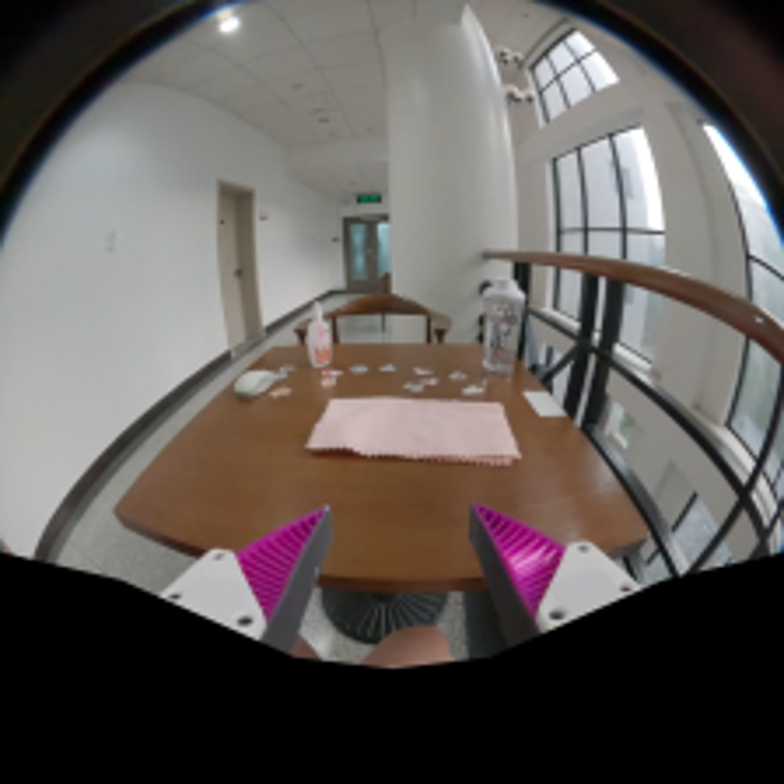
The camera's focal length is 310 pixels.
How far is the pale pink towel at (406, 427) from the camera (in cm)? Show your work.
Physical span ≈ 29.9 cm
Opposite edges: (321, 423), (513, 434)
Span in pixels = √((513 - 321)² + (434 - 423)²) = 192 px
Distance from the camera = focal length · physical span / span in pixels = 310 · 29.9 / 192 = 48.3 cm
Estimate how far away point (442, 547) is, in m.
0.270
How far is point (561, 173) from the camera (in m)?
4.390
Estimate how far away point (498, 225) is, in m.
1.554
